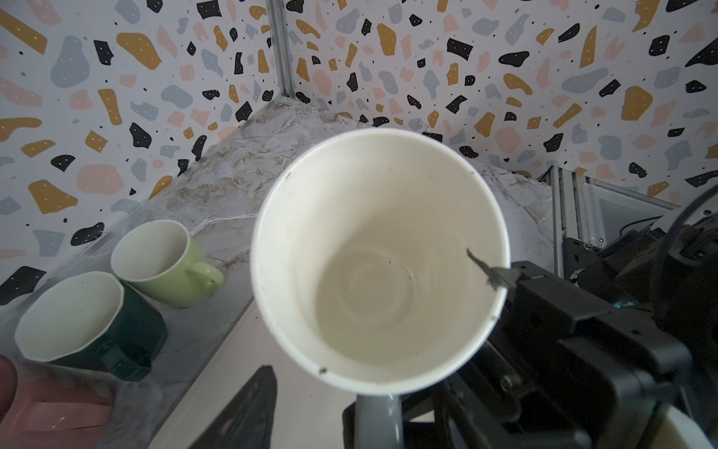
To slide the dark green mug at (88, 318) away from the centre of the photo, which side of it should you push on, right or left?
A: right
B: left
Answer: A
If the left side of the image is trimmed away right up to the gripper, is the light green mug at (163, 260) removed?
A: no
B: yes
Answer: B
